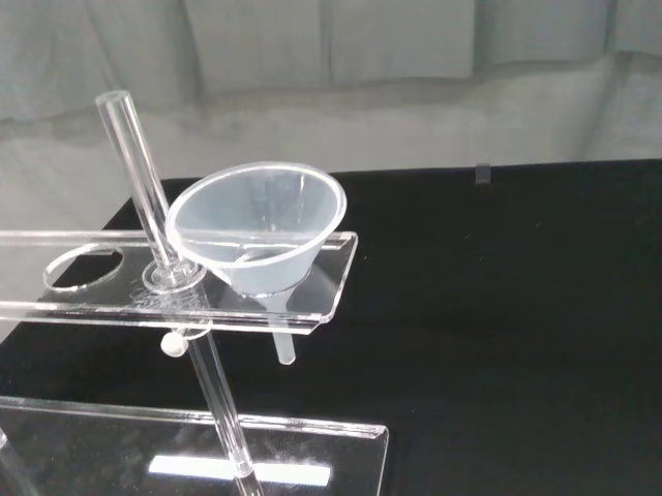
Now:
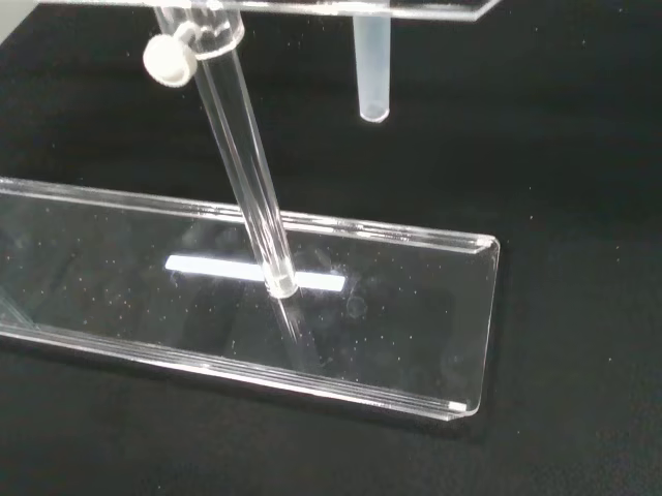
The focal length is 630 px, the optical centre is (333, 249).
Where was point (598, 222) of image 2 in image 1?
[455, 413]
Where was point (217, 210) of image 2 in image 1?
[200, 416]
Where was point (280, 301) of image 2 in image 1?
[240, 479]
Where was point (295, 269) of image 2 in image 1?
[251, 456]
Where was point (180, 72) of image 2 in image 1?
[179, 350]
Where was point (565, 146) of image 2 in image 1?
[436, 359]
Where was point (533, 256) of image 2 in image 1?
[411, 439]
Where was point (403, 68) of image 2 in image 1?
hidden
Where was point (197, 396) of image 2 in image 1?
out of view
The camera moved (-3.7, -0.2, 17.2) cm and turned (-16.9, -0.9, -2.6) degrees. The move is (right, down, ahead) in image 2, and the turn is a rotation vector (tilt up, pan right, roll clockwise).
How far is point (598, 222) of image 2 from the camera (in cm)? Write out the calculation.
In image 1: (455, 413)
Lens distortion: small
With the camera's turn undone = (455, 413) rotated by (16.9, 0.9, 2.6) degrees = (458, 229)
Disparity in x = 458 - 598 = -140 px
Pixels from centre = 458 - 333 = 125 px
Depth = (focal length · move right - pixels from centre · move ahead) / disparity = (630 · (-3.7) - 125 · 17.2) / (-140) = (-2331 - 2150) / (-140) = -4481 / (-140) = 32.0 cm
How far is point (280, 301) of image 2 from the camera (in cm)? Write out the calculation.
In image 1: (240, 479)
Lens distortion: small
With the camera's turn undone = (240, 479) rotated by (16.9, 0.9, 2.6) degrees = (250, 280)
Disparity in x = 250 - 280 = -30 px
Pixels from centre = 250 - 333 = -83 px
Depth = (focal length · move right - pixels from centre · move ahead) / disparity = (630 · (-3.7) - (-83) · 17.2) / (-30) = (-2331 - (-1427.6)) / (-30) = -903.4 / (-30) = 30.1 cm
